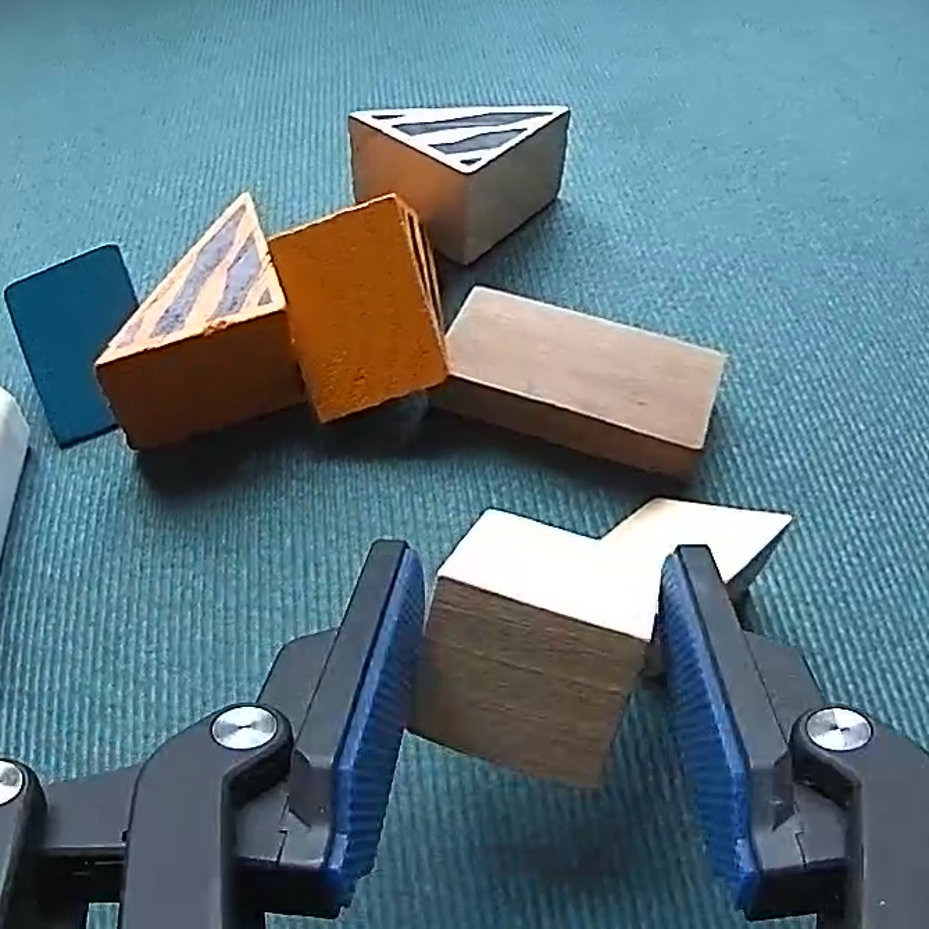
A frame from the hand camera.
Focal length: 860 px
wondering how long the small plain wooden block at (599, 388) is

0.057 m

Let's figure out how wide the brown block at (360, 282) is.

0.032 m

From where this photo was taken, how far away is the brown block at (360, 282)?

0.175 m

